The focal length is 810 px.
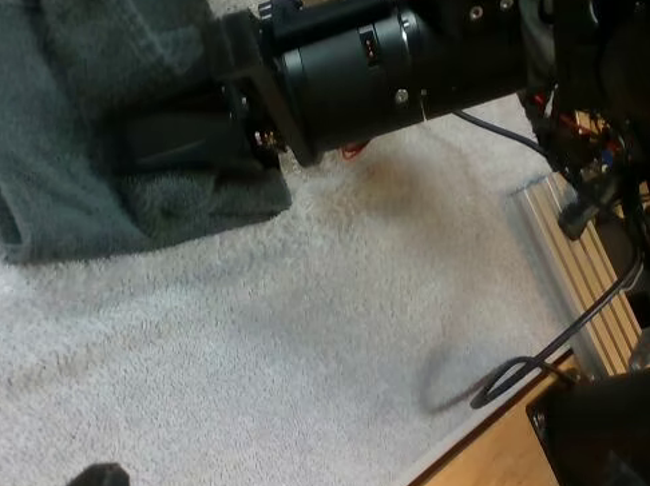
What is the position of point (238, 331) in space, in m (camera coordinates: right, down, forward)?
(-0.043, 0.045, 0.406)

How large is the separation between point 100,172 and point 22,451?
131 mm

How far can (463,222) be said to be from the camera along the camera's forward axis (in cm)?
56.9

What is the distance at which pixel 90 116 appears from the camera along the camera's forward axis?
0.37 metres

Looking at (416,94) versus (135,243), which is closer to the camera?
(416,94)

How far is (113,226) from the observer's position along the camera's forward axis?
377 mm

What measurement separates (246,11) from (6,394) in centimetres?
17.5

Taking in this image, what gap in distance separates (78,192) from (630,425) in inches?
14.18

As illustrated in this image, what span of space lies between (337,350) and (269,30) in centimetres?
19.6

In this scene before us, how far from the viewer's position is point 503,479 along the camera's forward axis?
0.51 m

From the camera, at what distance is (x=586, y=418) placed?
1.744 ft

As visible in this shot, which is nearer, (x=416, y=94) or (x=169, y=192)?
(x=416, y=94)

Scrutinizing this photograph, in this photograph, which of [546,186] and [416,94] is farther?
[546,186]

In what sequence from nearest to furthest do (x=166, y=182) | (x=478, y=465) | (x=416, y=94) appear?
1. (x=416, y=94)
2. (x=166, y=182)
3. (x=478, y=465)

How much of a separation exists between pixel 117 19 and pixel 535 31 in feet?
0.54

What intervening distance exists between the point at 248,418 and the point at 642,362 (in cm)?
35.4

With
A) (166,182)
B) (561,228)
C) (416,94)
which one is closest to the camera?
(416,94)

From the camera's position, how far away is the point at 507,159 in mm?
636

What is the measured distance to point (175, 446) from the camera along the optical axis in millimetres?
363

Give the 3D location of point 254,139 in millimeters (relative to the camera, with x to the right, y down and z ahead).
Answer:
(-29, -42, 336)

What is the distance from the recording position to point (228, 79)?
0.30 m

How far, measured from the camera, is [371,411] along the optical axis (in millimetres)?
450

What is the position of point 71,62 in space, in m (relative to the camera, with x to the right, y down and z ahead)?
(-0.106, -0.076, 0.347)
